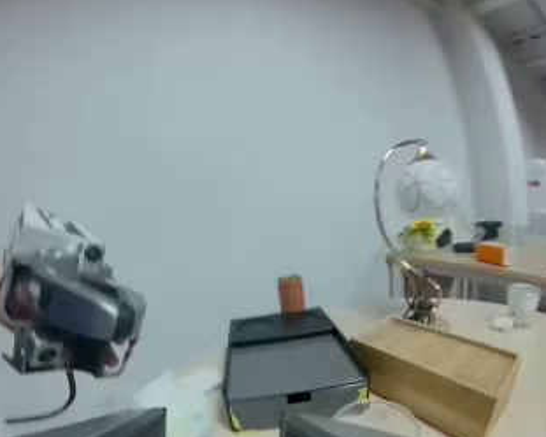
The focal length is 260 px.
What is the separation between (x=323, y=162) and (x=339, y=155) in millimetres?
109

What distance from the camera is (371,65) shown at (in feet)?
5.100

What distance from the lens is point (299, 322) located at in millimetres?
506

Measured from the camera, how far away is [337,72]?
1.438 meters

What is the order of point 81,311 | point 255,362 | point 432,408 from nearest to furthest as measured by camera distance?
point 81,311 < point 432,408 < point 255,362

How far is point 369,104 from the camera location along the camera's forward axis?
59.62 inches

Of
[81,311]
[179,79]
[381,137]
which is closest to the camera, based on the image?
[81,311]

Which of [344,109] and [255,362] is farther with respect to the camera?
[344,109]

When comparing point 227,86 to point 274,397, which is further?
point 227,86

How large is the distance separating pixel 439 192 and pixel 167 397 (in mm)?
565

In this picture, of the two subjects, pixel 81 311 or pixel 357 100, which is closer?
pixel 81 311

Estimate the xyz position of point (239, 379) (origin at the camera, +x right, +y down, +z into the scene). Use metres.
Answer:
(-0.043, 0.237, 0.341)

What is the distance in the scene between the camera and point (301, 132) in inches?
51.54

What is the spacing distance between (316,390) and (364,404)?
78 millimetres

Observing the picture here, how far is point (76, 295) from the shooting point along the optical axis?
13.6 centimetres

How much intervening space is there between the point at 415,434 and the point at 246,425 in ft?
0.755

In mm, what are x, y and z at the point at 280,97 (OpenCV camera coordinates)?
(44, -574, 1276)

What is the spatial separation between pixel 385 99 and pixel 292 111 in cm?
66.7

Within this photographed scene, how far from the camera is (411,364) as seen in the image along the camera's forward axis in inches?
12.11

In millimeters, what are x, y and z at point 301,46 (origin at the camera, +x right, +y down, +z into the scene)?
(168, -897, 1354)

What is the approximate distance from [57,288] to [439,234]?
1.671 metres

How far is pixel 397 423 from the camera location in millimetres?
283

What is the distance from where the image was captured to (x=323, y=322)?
49.3 centimetres
